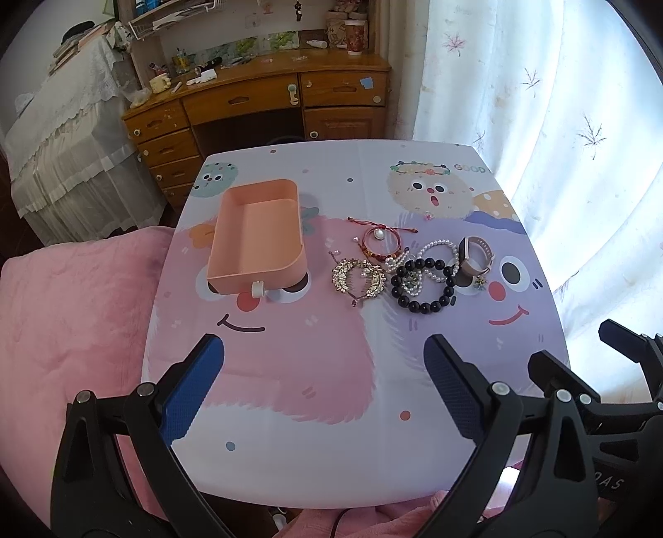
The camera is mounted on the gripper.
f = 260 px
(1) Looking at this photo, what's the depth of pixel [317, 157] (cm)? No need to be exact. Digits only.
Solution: 51
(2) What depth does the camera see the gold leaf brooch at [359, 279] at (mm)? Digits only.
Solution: 350
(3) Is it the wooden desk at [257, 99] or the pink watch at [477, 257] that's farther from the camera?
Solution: wooden desk
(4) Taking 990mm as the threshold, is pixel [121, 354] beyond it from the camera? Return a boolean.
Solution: false
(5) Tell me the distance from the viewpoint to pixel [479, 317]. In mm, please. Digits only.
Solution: 306
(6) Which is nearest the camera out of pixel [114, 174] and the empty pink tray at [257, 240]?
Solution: empty pink tray at [257, 240]
